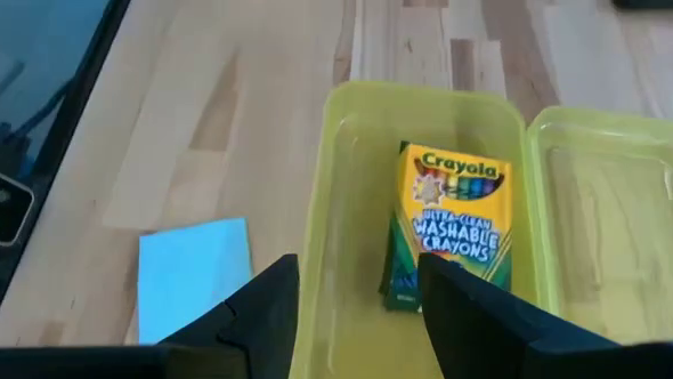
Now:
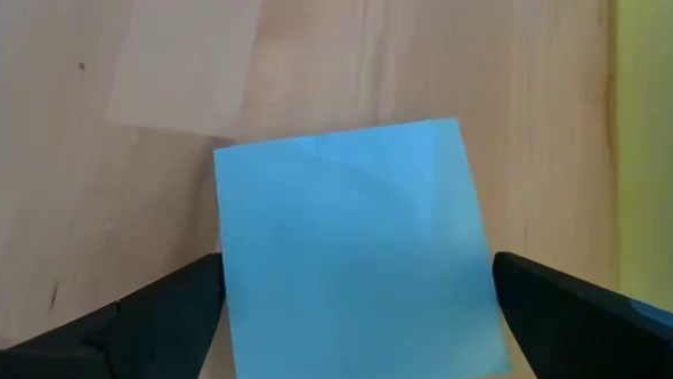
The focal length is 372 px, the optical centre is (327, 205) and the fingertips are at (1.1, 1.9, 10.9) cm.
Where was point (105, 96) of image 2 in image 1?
[103, 214]
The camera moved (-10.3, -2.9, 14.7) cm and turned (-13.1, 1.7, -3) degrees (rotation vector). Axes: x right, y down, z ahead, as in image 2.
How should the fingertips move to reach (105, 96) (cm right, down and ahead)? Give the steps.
In image 1: (103, 214)
Lens distortion: small, but there's too little parallax to triangulate reliably
Estimated depth ≈ 12.0 cm
Right of the camera = (x - centre x) * depth / focal length = (105 - 327) * 12.0 / 372 = -7.2 cm
Down from the camera = (y - centre y) * depth / focal length = (96 - 205) * 12.0 / 372 = -3.5 cm
From the fingertips = (right, down, depth) - fingertips = (-7.2, -3.5, 12.0) - (1.1, 1.9, 10.9) = (-8.3, -5.4, 1.1) cm
Between the fingers? no
